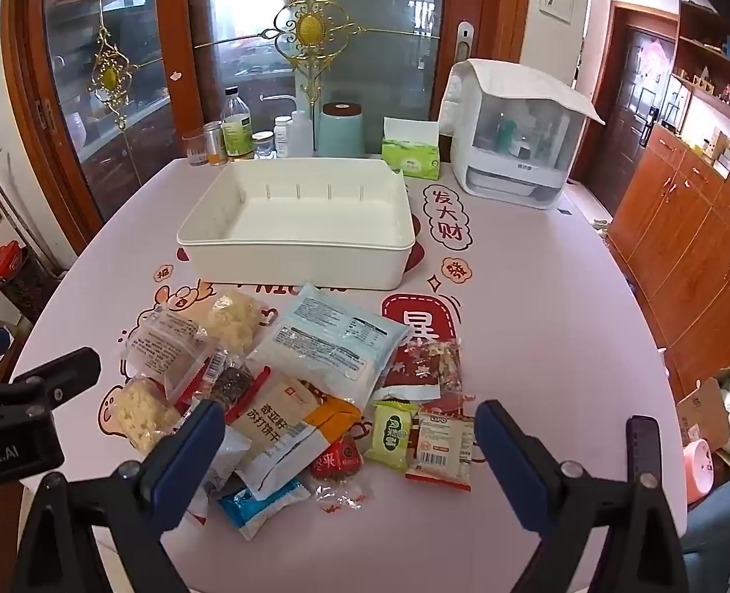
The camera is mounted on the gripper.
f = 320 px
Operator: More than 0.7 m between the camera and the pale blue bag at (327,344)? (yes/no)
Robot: no
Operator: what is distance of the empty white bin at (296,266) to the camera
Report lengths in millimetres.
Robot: 398 mm, roughly.
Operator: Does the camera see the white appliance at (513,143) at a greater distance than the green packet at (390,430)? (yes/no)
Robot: yes
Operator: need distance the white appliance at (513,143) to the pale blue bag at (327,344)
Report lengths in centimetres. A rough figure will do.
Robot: About 54 cm apart.
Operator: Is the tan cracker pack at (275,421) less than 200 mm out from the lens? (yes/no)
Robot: no
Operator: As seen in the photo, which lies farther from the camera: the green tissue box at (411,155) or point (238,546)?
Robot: The green tissue box at (411,155) lies farther out.
